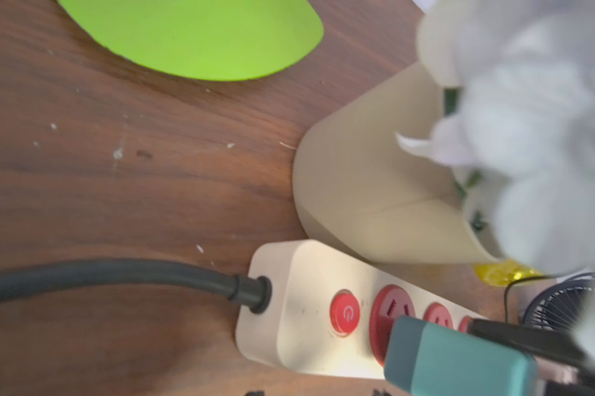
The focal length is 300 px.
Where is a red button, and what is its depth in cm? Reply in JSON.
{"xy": [346, 305], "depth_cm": 12.0}
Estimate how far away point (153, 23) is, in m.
0.111
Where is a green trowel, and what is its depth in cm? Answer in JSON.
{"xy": [199, 11], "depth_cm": 12.4}
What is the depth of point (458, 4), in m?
0.070
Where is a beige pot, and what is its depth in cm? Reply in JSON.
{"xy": [378, 204], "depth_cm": 11.8}
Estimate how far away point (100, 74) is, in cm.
10.7
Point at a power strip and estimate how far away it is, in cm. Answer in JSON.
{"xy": [322, 329], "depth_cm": 11.3}
